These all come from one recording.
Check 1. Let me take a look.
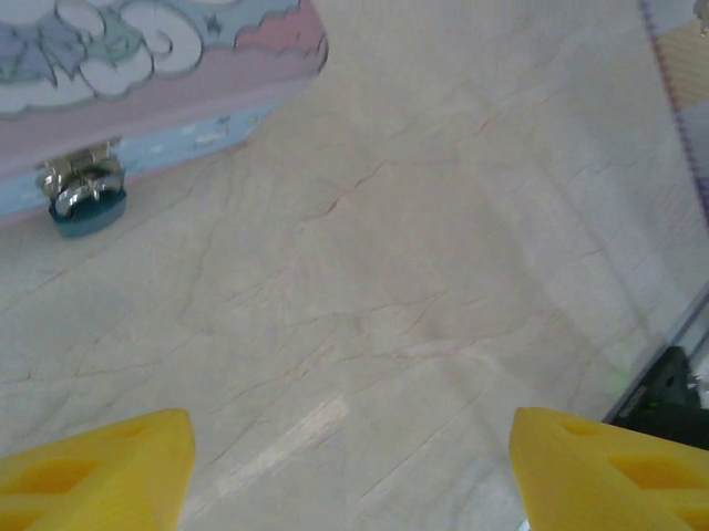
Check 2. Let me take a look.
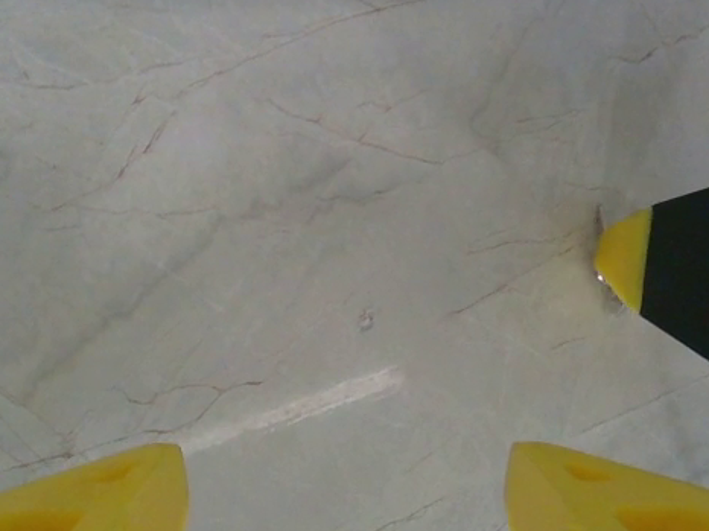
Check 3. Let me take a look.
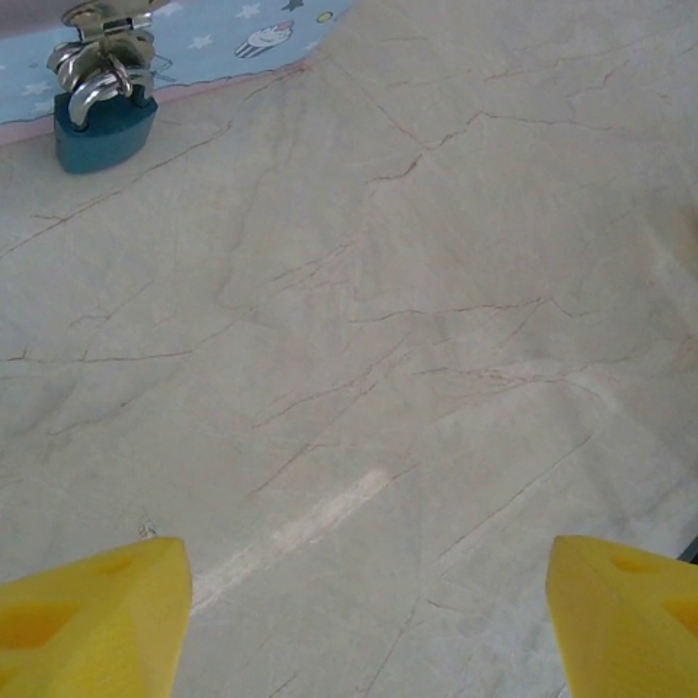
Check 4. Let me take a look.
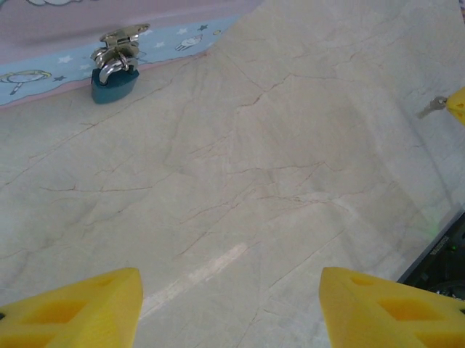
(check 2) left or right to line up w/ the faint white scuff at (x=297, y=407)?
left

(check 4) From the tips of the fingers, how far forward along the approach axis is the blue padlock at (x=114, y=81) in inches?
~3.6 inches

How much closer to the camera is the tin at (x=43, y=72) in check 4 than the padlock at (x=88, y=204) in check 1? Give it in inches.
0.8 inches

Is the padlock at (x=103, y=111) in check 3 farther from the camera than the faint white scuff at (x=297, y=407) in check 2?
nope

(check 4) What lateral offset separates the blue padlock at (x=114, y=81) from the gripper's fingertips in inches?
left by 2.4 inches

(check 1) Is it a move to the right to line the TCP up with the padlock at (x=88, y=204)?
nope

